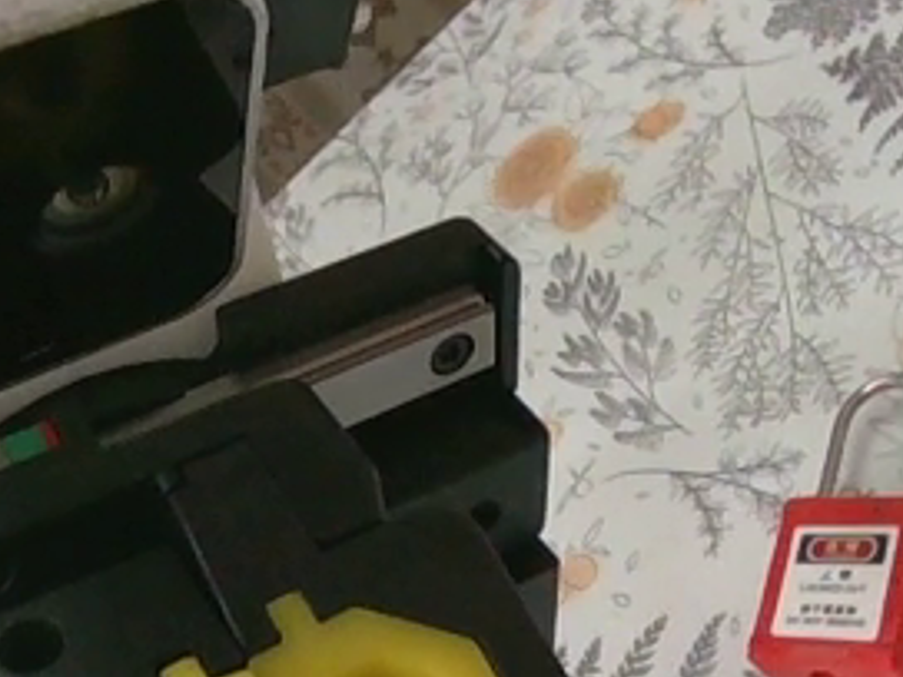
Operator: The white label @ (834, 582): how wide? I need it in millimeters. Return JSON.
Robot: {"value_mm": 26}
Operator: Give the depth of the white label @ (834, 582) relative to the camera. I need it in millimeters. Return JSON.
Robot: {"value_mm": 310}
